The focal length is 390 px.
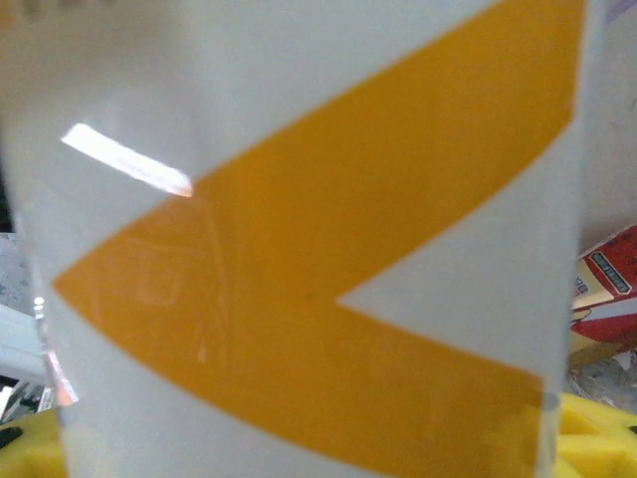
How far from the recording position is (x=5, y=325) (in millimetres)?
346

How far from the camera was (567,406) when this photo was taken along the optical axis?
69 mm

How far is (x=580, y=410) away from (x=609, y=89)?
0.674 feet

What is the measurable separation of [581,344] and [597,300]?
0.032m

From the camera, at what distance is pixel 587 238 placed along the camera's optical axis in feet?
0.986

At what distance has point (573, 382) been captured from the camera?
0.292 metres

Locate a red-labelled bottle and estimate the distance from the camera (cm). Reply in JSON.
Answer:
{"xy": [607, 290], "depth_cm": 25.3}

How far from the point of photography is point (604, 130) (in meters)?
0.225

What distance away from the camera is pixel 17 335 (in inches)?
13.74

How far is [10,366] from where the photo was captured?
348 millimetres

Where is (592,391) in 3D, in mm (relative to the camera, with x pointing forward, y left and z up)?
(282, -200, -112)

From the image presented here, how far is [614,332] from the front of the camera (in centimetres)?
25.2

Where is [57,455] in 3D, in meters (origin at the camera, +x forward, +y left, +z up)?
(0.056, 0.038, -0.032)
